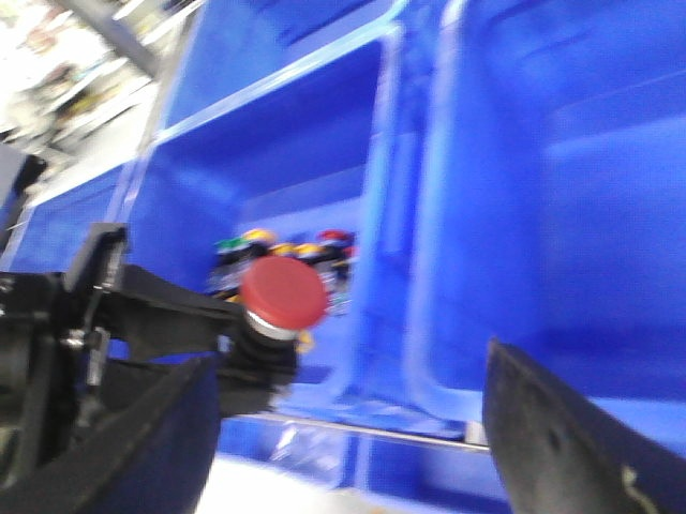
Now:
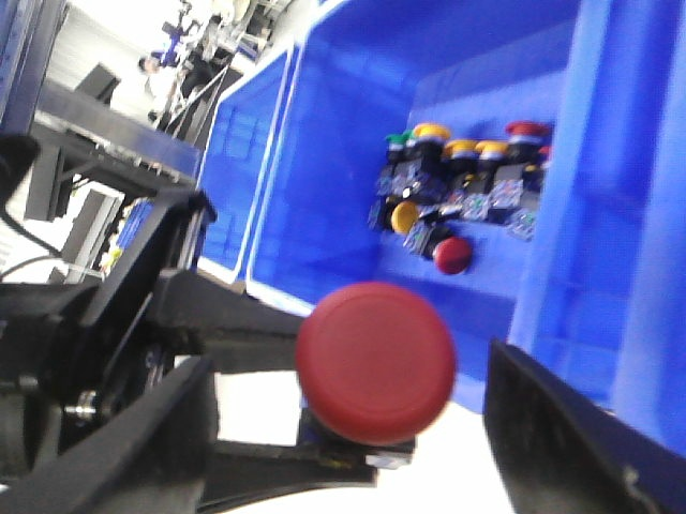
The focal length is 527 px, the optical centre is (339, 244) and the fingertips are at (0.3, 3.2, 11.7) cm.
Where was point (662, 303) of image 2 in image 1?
[428, 305]
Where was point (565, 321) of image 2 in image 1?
[374, 340]
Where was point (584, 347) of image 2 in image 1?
[385, 356]
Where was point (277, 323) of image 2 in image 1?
[199, 305]
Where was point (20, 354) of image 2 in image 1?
[29, 299]
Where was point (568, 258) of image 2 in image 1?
[375, 297]
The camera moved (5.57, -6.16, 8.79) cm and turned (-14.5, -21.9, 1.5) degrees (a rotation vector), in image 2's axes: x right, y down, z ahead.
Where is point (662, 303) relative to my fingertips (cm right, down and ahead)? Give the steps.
In image 1: (428, 305)
Lens distortion: small
With the camera's turn undone = (428, 305) rotated by (14.5, 21.9, -1.5) degrees = (664, 162)
Shift in y = 162 - 303 = -141 px
Pixels from centre = 162 - 244 = -82 px
Depth = (focal length * move down - pixels from centre * move ahead) / shift = (527 * (-6.16) - (-82) * 8.79) / (-141) = (-3246.32 - (-720.78)) / (-141) = -2525.54 / (-141) = 17.9 cm
Right of the camera = (x - centre x) * depth / focal length = (662 - 339) * 17.9 / 527 = 11.0 cm
Down from the camera = (y - centre y) * depth / focal length = (303 - 244) * 17.9 / 527 = 2.0 cm
Offset = (right, down, depth) - fingertips = (11.0, 2.0, 17.9) - (0.3, 3.2, 11.7) = (10.7, -1.2, 6.2) cm
Would closing now pinch that exact spot? no
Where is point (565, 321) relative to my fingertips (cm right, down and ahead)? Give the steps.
In image 1: (374, 340)
Lens distortion: small
With the camera's turn undone = (374, 340) rotated by (14.5, 21.9, -1.5) degrees = (593, 203)
Shift in y = 203 - 321 = -118 px
Pixels from centre = 203 - 244 = -41 px
Depth = (focal length * move down - pixels from centre * move ahead) / shift = (527 * (-6.16) - (-41) * 8.79) / (-118) = (-3246.32 - (-360.39)) / (-118) = -2885.93 / (-118) = 24.5 cm
Right of the camera = (x - centre x) * depth / focal length = (565 - 339) * 24.5 / 527 = 10.5 cm
Down from the camera = (y - centre y) * depth / focal length = (321 - 244) * 24.5 / 527 = 3.6 cm
Offset = (right, down, depth) - fingertips = (10.5, 3.6, 24.5) - (0.3, 3.2, 11.7) = (10.2, 0.4, 12.8) cm
Would closing now pinch that exact spot? no
